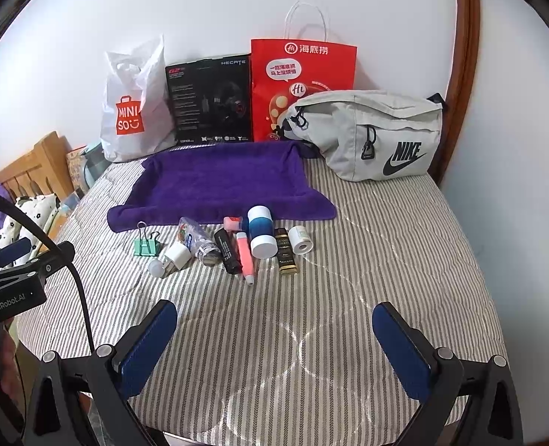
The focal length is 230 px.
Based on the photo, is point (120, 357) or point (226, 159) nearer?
point (120, 357)

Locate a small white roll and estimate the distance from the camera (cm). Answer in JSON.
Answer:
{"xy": [301, 240], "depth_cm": 30.7}

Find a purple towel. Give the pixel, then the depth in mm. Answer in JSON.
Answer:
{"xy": [218, 184], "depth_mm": 438}

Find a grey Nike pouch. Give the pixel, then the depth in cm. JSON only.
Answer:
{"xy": [367, 132], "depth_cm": 37.5}

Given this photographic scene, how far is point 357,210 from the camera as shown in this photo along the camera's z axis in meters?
0.391

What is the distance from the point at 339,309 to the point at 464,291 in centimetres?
22.9

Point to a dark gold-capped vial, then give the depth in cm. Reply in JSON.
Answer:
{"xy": [284, 257], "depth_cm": 30.8}

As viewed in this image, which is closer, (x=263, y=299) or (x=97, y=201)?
(x=263, y=299)

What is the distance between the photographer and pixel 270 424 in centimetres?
16.6

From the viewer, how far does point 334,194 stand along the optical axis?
0.423m

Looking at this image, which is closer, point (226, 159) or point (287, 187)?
point (287, 187)

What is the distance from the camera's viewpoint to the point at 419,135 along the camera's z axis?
0.405 m

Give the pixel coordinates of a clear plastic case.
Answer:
[198,240]

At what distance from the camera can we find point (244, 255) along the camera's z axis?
1.014 ft

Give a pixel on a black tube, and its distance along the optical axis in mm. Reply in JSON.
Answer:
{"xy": [228, 257], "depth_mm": 305}

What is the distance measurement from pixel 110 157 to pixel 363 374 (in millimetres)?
749

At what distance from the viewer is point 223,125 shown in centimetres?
53.5

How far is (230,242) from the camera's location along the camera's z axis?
32.7 cm

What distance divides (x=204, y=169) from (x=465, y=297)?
22.06 inches

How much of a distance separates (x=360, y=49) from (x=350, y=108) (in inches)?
10.55

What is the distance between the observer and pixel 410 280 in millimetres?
287

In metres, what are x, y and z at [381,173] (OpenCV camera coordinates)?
(0.218, -0.102, 0.425)

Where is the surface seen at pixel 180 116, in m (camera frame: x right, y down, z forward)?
(-0.244, -0.280, 0.517)
